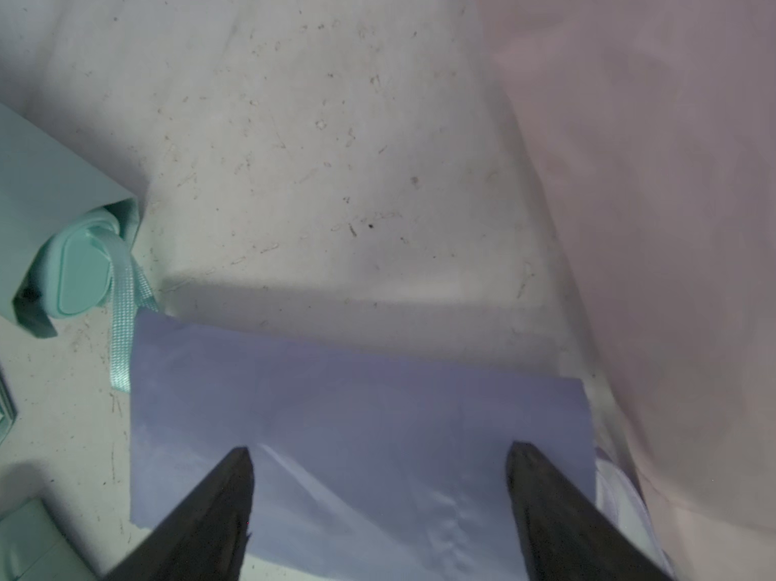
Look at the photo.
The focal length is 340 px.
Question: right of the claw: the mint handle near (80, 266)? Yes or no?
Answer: no

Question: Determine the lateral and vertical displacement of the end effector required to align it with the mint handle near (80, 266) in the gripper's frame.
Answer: 5 inches left, 1 inch up

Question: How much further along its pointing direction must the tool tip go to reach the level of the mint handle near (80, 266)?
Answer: 3 inches

